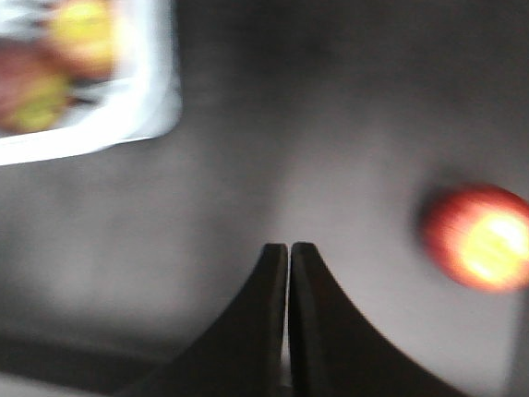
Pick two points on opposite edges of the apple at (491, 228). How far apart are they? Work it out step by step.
Physical size ≈ 7.2 cm
Endpoints: (464, 284), (510, 192)
Size in the image = √((510 - 464)² + (284 - 192)²) = 103 px
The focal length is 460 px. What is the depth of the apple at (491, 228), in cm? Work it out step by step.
Distance from the camera = focal length · physical size / size in the image = 460 · 7.2 / 103 = 32.2 cm
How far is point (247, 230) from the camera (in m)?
0.392
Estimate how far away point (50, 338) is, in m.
0.384
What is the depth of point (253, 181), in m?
0.395
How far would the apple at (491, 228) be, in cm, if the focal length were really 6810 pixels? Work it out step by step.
Distance from the camera = focal length · physical size / size in the image = 6810 · 7.2 / 103 = 476.0 cm
